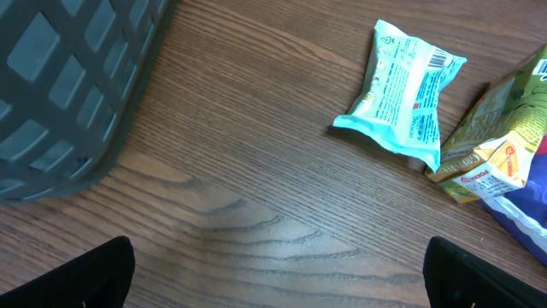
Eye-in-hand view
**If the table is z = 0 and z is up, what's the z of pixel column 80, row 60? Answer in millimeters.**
97 millimetres

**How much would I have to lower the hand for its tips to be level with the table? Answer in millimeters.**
108 millimetres

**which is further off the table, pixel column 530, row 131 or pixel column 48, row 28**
Pixel column 48, row 28

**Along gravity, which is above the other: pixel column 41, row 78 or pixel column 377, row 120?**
Pixel column 41, row 78

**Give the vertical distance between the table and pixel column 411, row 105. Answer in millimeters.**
27 millimetres

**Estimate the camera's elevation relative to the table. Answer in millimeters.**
209 millimetres

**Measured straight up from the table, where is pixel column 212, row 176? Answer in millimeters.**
0 millimetres

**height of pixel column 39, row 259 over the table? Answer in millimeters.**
0 millimetres

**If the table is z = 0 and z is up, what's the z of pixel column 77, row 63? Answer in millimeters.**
98 millimetres

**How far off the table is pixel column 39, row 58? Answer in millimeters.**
116 millimetres

